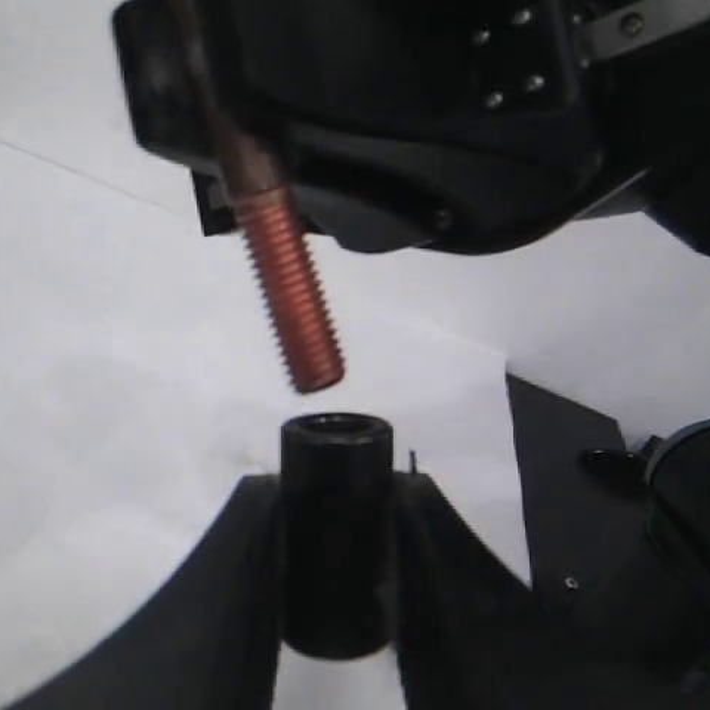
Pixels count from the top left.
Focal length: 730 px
the sleeve at (336, 568) overall length = 1.4 inches
the sleeve at (336, 568) - width = 0.6 inches
the bolt at (292, 296) to the sleeve at (336, 568) straight line = 1.6 inches
